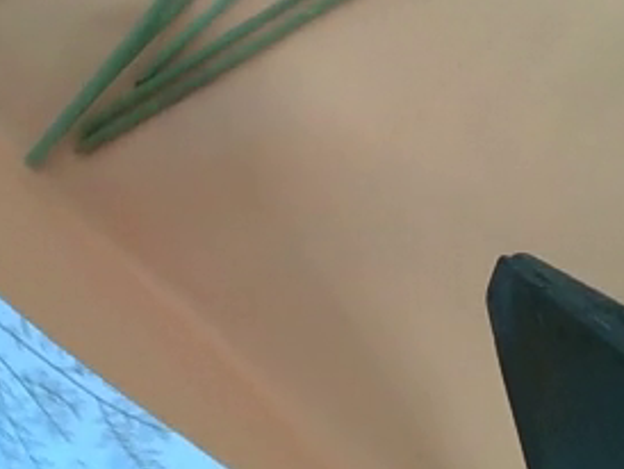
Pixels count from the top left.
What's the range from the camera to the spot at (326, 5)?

That's 361 mm.

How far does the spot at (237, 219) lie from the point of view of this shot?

341 mm from the camera.

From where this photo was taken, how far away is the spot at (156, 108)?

It's 362 mm away.

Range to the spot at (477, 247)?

Looks like 321 mm.

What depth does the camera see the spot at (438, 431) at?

Around 306 mm.

